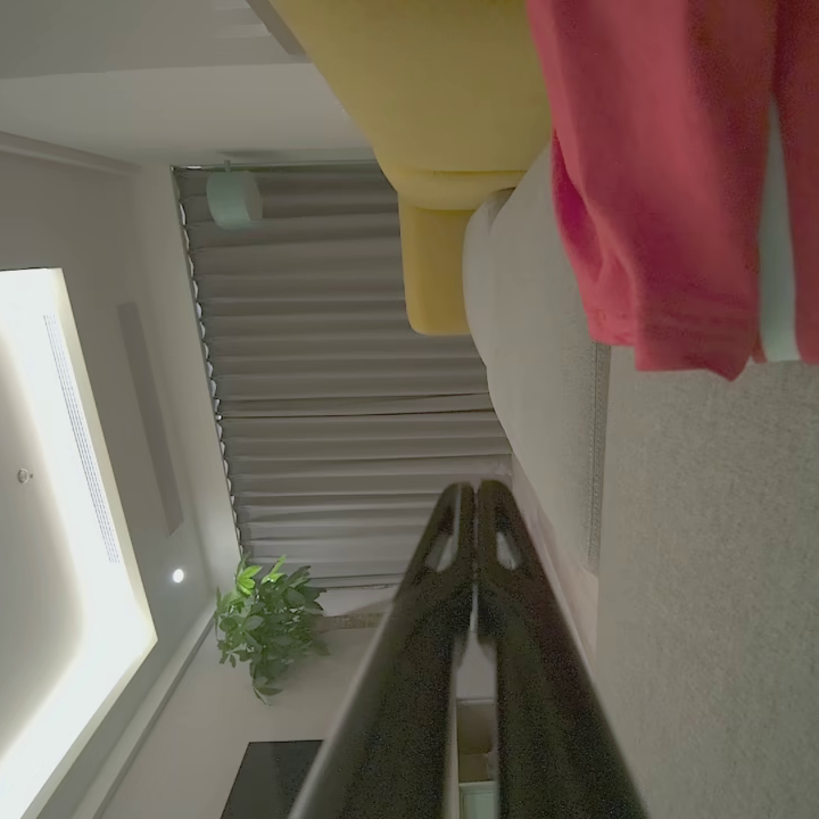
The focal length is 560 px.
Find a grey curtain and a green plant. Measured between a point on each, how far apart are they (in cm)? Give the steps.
Grey curtain: pixel (357, 374), depth ≈ 364.8 cm
Green plant: pixel (272, 621), depth ≈ 327.9 cm
Difference across the image ≈ 155.8 cm
Depth difference = 364.8 - 327.9 = 36.9 cm
Distance = √(difference across the image² + depth difference²) = √(155.8² + 36.9²) = 160.1 cm
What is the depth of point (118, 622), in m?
3.22
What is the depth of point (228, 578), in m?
4.11
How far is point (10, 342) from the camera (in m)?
2.49
